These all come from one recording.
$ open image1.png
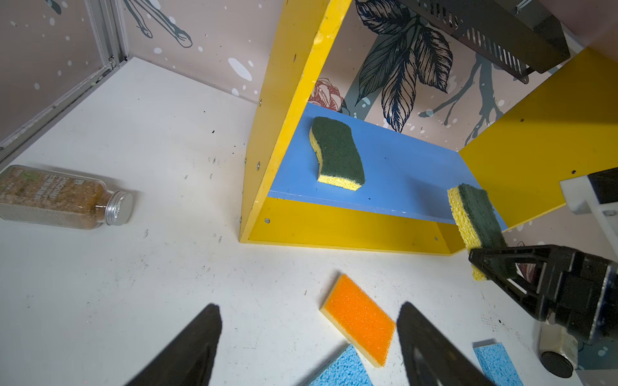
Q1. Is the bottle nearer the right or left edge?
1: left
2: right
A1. 1: left

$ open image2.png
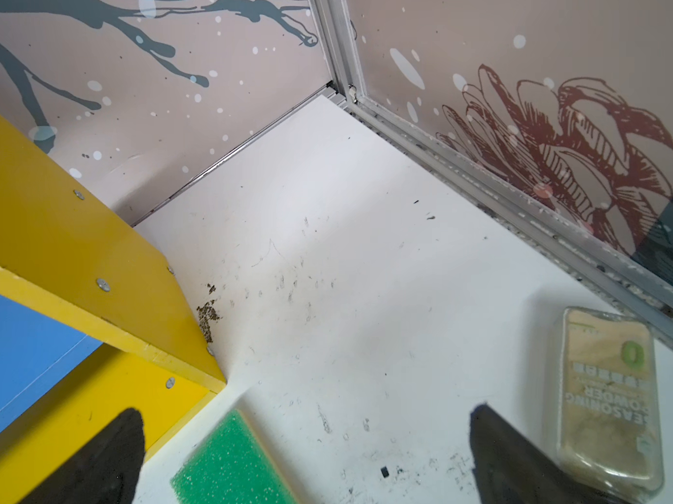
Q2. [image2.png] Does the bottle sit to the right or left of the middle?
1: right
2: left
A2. 1: right

